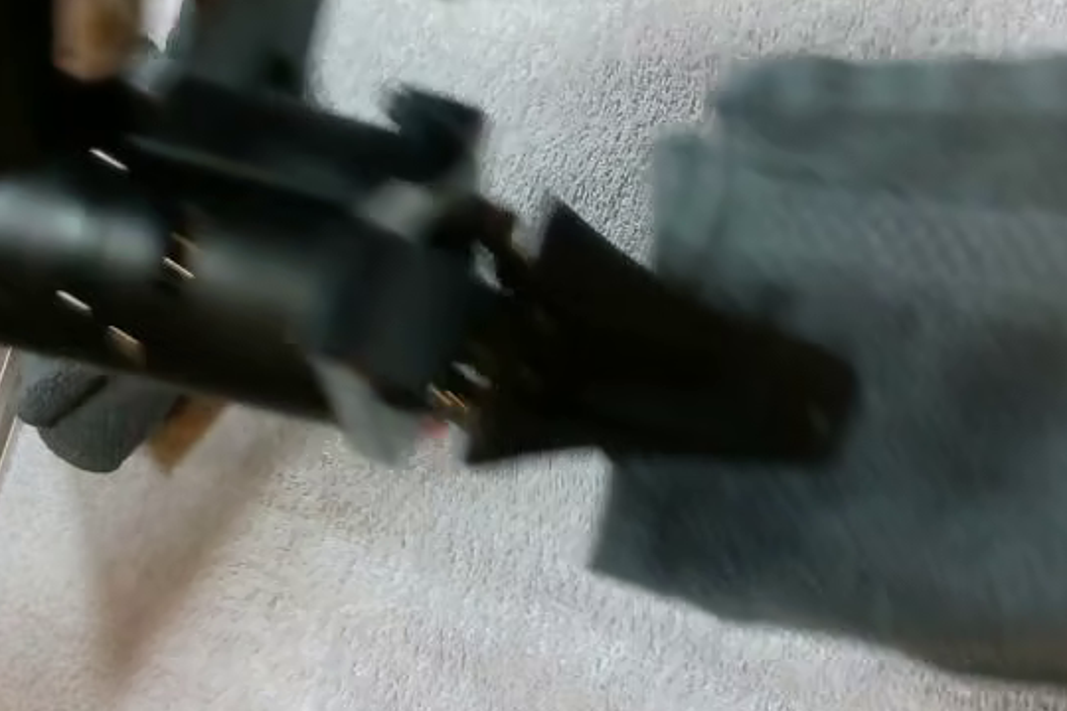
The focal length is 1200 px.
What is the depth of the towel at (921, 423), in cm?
33.8
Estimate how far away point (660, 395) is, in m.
0.240
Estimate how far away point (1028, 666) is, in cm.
30.2
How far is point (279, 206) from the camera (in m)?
0.218
